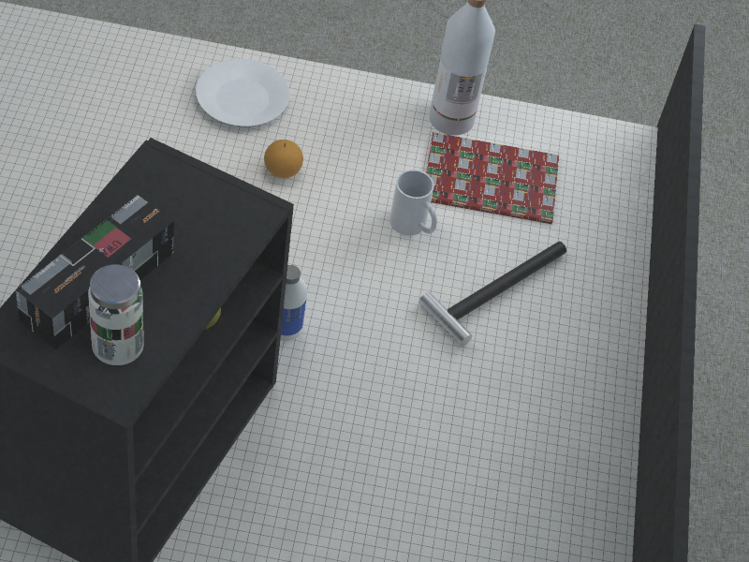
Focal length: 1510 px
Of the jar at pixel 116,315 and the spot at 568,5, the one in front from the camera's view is the jar at pixel 116,315.
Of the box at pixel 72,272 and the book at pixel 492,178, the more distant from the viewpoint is the book.
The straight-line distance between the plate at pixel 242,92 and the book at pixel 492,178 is 0.5m.
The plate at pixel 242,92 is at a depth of 2.9m.
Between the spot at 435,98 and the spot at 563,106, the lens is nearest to the spot at 435,98.
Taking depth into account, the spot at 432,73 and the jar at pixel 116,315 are 2.2m apart.
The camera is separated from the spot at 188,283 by 2.0m.
